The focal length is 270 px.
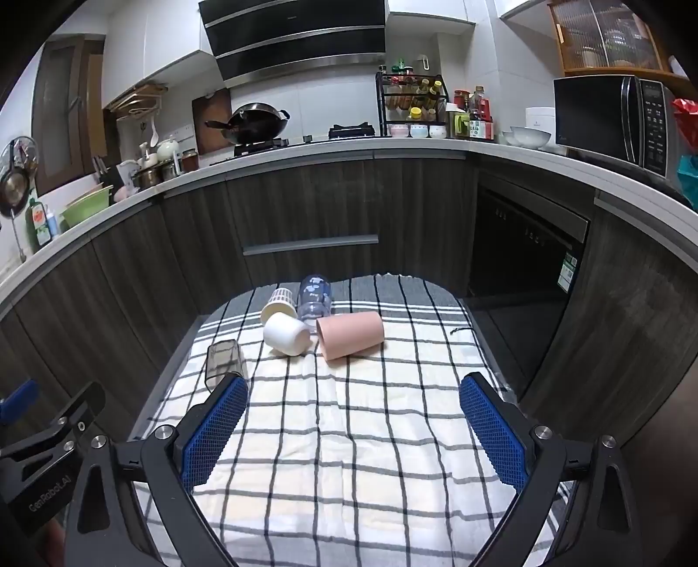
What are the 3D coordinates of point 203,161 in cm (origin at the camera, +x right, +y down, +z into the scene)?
(-91.5, -84.7, 129.8)

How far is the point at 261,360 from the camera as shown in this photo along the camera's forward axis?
458 millimetres

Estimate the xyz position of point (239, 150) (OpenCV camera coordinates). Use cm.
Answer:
(-52.3, -69.1, 102.6)

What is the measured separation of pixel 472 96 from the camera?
808 millimetres

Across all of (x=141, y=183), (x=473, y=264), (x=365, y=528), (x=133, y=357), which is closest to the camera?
(x=365, y=528)

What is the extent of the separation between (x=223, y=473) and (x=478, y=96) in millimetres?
1320

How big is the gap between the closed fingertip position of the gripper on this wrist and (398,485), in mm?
231

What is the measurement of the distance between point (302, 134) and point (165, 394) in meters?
1.417

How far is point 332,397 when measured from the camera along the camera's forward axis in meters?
0.385

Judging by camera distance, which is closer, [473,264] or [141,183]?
[473,264]

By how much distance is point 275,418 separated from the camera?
0.356 metres

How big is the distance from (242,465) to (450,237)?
1047 mm

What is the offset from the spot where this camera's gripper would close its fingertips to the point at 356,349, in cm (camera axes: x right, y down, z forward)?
(0.4, 4.5, 30.6)

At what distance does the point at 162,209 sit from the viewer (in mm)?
945

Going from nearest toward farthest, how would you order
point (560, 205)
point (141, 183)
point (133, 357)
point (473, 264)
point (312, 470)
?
point (312, 470) < point (560, 205) < point (133, 357) < point (473, 264) < point (141, 183)

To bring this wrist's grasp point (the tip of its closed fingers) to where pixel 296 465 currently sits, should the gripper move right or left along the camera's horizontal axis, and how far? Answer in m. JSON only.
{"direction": "left", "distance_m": 0.072}

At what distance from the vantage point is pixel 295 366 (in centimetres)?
44.4

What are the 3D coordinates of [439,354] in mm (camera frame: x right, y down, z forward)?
(148, 93, 436)

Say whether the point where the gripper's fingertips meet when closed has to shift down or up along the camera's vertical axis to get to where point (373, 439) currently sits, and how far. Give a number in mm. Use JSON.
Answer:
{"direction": "down", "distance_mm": 147}

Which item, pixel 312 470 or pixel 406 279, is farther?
pixel 406 279

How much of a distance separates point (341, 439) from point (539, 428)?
30.2 cm

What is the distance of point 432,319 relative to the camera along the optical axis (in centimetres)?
51.3

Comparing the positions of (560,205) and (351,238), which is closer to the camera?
(560,205)

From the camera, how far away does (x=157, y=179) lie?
1.198 metres

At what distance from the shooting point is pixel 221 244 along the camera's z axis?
3.477ft

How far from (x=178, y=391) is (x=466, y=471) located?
1.560 ft

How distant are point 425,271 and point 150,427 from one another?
3.591ft
